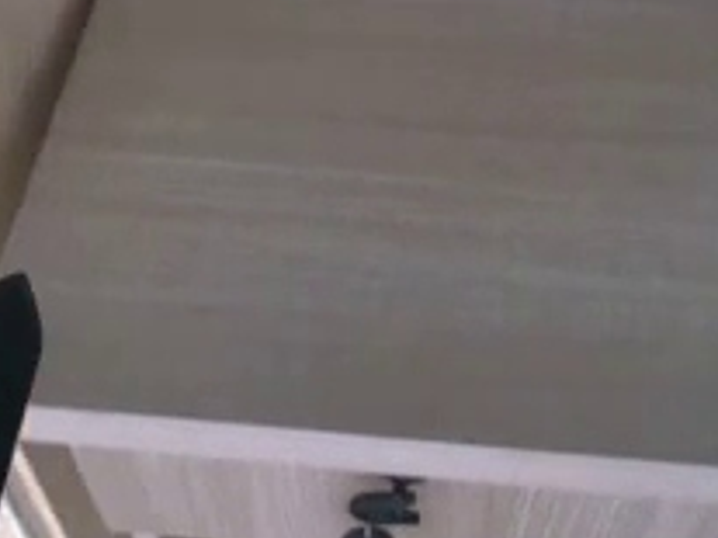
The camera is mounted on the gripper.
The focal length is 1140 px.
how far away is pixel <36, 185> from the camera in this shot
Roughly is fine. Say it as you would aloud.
twenty inches
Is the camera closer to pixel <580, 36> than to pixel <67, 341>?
no
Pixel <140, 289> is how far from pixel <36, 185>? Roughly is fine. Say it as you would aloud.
three inches
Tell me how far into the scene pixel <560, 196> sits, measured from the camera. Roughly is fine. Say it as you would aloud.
twenty inches
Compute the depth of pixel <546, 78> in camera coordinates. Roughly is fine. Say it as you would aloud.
twenty-two inches
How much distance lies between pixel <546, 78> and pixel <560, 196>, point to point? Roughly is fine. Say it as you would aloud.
three inches
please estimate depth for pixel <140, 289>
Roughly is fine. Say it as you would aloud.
eighteen inches
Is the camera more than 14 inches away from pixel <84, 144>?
yes
